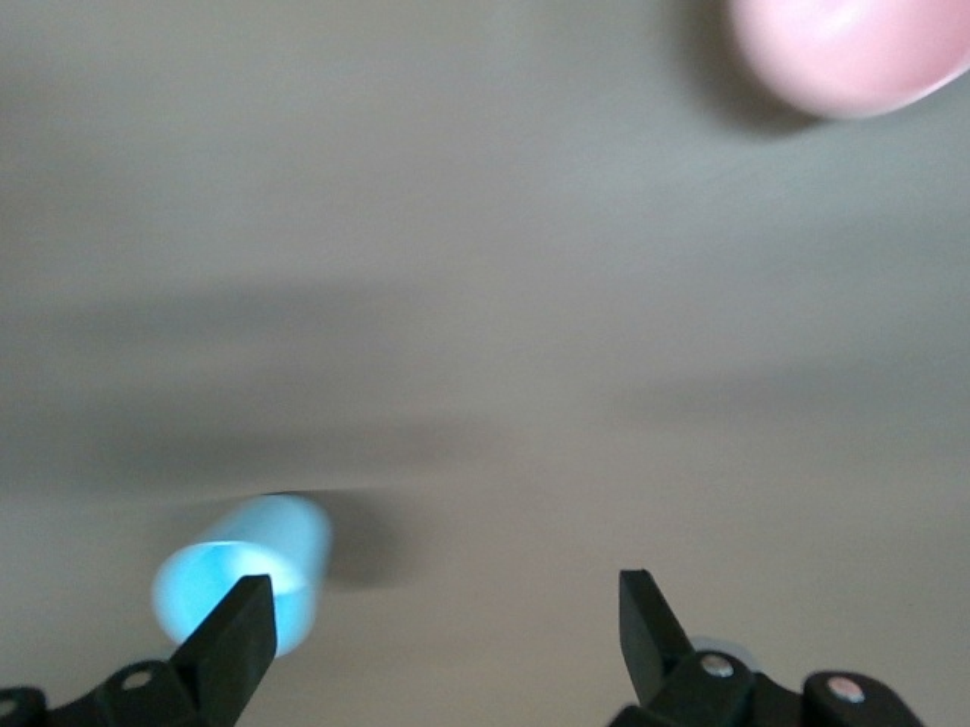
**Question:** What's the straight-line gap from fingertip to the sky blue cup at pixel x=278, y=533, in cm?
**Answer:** 20.7 cm.

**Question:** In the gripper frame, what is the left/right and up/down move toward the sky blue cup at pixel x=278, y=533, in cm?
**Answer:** Left 10.8 cm, down 5.6 cm.

